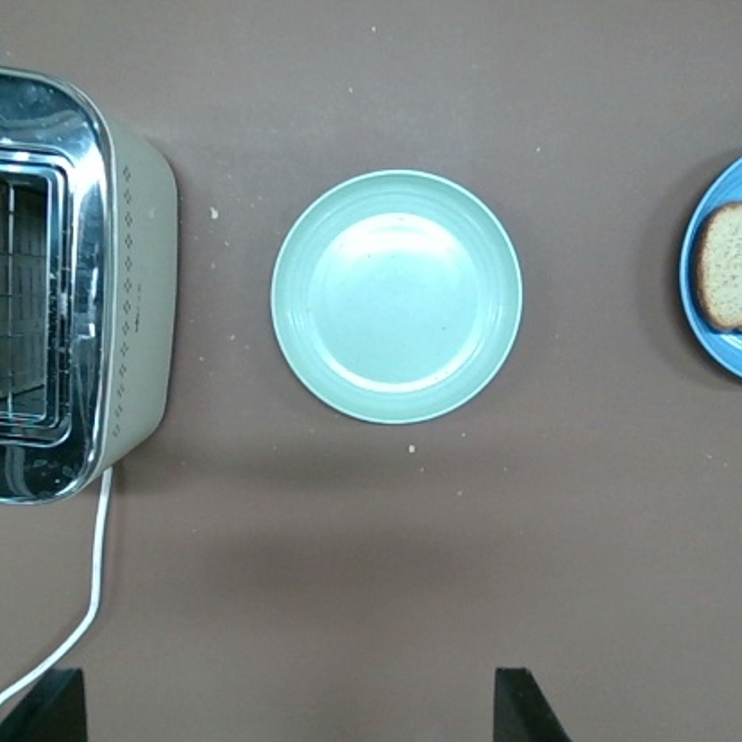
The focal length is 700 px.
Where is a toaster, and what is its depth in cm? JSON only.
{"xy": [67, 197], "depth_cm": 38.5}
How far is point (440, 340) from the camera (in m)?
0.572
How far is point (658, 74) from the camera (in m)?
0.540
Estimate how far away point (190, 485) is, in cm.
60.3
